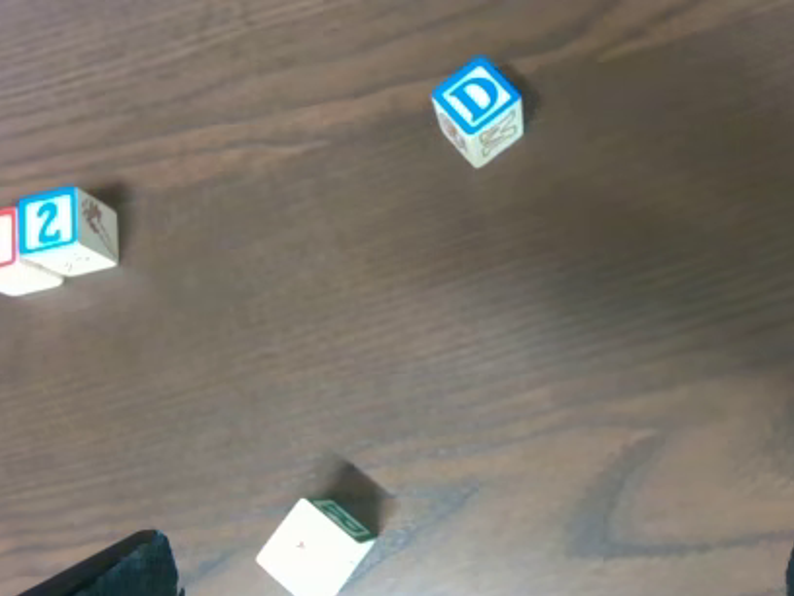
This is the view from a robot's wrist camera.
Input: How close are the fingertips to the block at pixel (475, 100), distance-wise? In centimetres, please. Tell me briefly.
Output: Roughly 23.1 cm.
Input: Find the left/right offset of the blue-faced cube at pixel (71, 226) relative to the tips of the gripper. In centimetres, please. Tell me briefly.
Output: Around 18.4 cm to the left.
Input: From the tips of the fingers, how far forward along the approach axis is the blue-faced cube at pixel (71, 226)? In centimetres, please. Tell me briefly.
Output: About 20.9 cm along the axis.
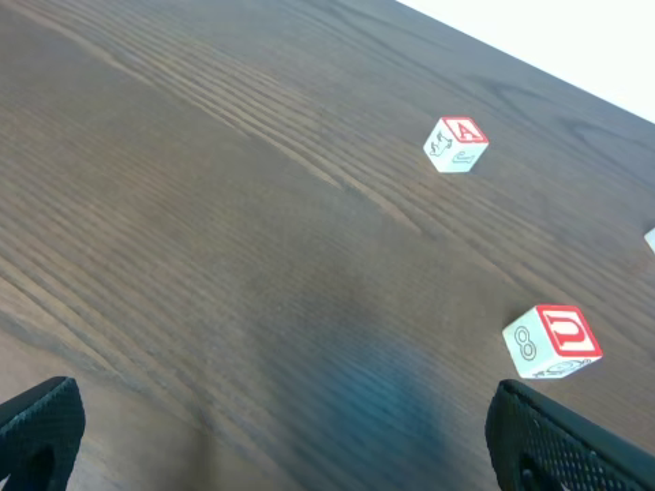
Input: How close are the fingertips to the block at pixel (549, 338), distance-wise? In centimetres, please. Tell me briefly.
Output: Roughly 19.6 cm.
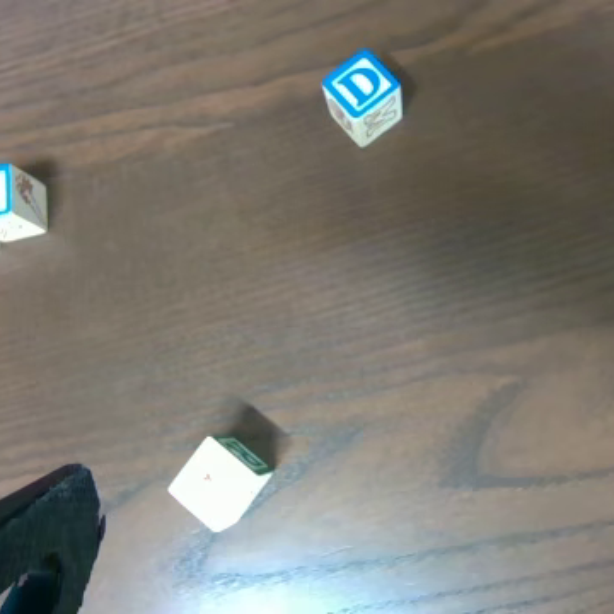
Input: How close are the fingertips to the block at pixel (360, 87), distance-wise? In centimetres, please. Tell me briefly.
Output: Roughly 23.1 cm.
